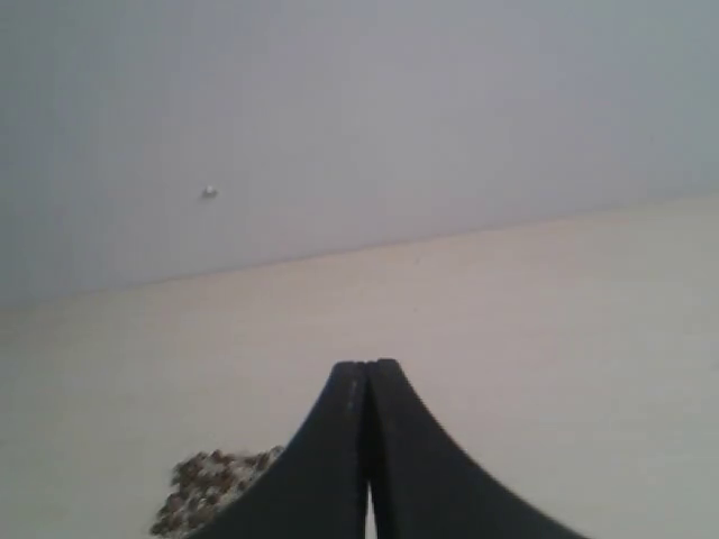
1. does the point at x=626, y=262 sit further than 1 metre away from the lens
no
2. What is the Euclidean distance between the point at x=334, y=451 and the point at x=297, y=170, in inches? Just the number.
25.7
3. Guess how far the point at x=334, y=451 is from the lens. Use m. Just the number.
0.082
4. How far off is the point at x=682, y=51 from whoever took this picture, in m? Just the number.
0.547
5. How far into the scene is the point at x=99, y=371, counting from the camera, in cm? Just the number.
62.9
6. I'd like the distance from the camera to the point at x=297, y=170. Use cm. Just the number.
71.7
